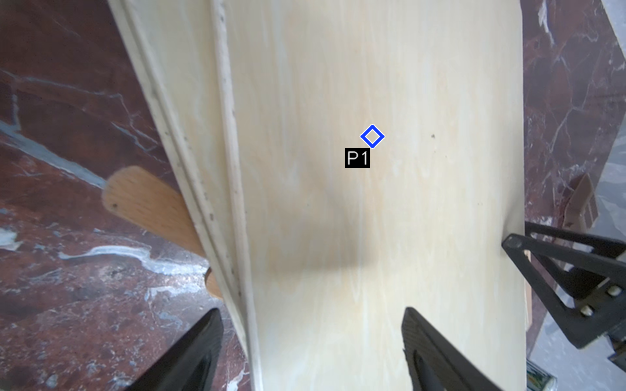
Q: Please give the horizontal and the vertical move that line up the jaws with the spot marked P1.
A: Right by 0.033 m, up by 0.060 m.
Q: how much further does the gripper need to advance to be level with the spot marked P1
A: 0.059 m.
